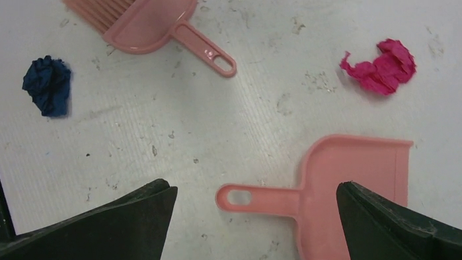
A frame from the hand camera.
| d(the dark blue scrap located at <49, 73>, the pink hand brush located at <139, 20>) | 11 cm |
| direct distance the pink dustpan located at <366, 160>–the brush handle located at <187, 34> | 24 cm |
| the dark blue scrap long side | 6 cm |
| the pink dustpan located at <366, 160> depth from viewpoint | 31 cm |
